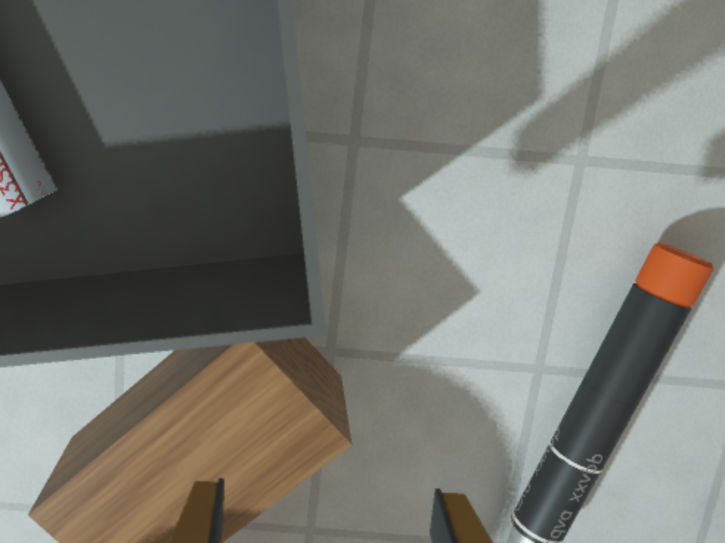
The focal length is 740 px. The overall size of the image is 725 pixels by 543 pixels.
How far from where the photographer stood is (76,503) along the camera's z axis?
0.171 m

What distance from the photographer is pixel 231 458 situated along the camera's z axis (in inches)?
6.74

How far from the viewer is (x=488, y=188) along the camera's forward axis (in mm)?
197

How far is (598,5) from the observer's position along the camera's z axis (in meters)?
0.187

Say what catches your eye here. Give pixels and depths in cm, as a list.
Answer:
- marker [604, 403]: 20.3 cm
- block [185, 438]: 16.9 cm

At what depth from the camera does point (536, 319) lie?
20.9 centimetres

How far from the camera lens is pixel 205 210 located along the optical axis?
0.189 m

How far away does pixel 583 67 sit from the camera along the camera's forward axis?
19.1 centimetres

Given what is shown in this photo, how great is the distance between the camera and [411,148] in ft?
0.631
